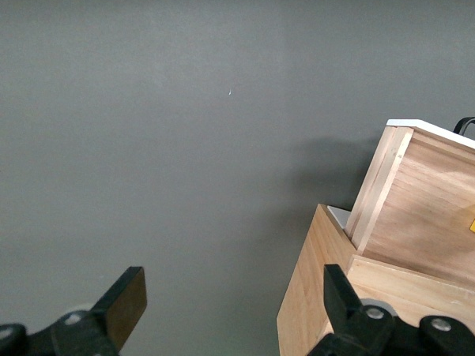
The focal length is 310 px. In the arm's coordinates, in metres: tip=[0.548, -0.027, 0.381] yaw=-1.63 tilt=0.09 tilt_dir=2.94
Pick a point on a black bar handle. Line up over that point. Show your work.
Black bar handle: at (464, 122)
Going straight down, the gripper lands at: (252, 165)
Error right in the image ≈ 0.275 m
Error up in the image ≈ 0.074 m
Image right, in the arm's axes = (cos(yaw), sin(yaw)) = (cos(-1.63), sin(-1.63)) = (-0.059, -0.998)
Image up, in the arm's axes = (-sin(yaw), cos(yaw)) = (0.998, -0.059)
Move = error right * image right + error up * image up = 0.275 * (-0.059, -0.998) + 0.074 * (0.998, -0.059) = (0.058, -0.279) m
New position = tip + move = (0.548, -0.027) + (0.058, -0.279) = (0.606, -0.306) m
Length of the move = sqrt(0.058^2 + (-0.279)^2) = 0.285 m
Lined up to begin with (within 0.02 m)? 0.285 >= 0.02, so no
